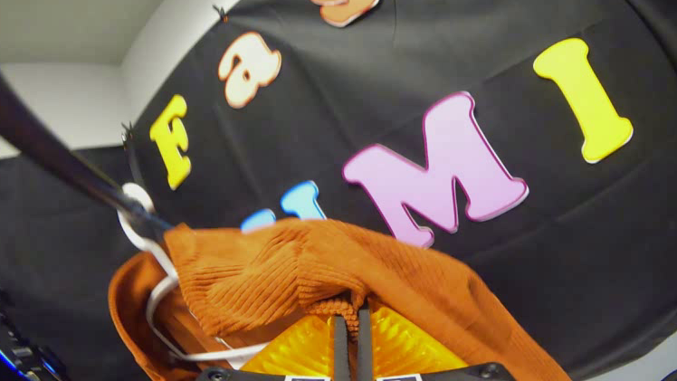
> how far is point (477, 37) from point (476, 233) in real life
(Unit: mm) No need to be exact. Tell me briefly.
Straight line: 492mm.
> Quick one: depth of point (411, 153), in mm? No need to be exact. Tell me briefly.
Estimated at 607mm.
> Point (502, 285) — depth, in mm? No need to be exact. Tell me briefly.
Roughly 552mm.
